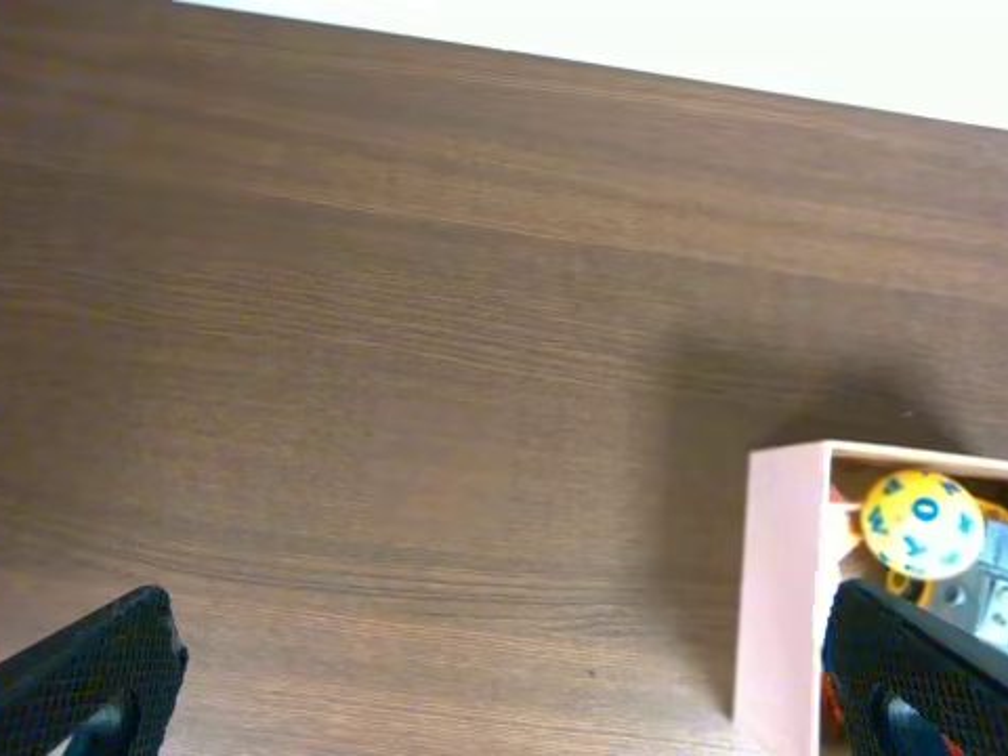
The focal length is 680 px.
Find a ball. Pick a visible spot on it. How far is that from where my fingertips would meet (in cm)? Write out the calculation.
Where the fingertips would meet: at (505, 621), depth ≈ 9.5 cm
Ball: at (920, 517), depth ≈ 39.6 cm
Ahead = object depth − fingertip depth = 39.6 − 9.5 = 30.1 cm
Right of the fingertips ≈ 24.0 cm
Down from the fingertips ≈ 4.7 cm
Straight-line distance = √(ahead² + right² + down²) = √(30.1² + 24.0² + 4.7²) = 38.8 cm
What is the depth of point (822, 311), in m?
0.510
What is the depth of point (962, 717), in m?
0.069
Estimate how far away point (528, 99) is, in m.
0.525
